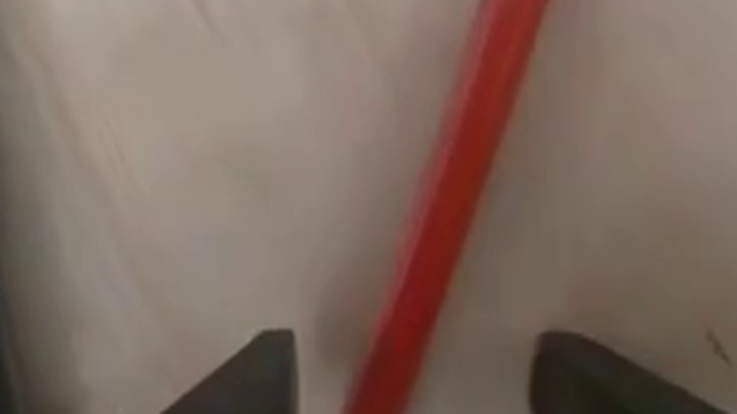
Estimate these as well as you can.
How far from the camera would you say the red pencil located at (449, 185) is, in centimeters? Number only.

9.3

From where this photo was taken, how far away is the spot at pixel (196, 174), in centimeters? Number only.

9.9

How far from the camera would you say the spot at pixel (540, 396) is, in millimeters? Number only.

100

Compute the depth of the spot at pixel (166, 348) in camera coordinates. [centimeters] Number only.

10.4

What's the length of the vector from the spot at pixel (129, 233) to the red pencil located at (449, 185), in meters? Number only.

0.038

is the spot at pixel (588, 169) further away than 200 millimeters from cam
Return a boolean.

false

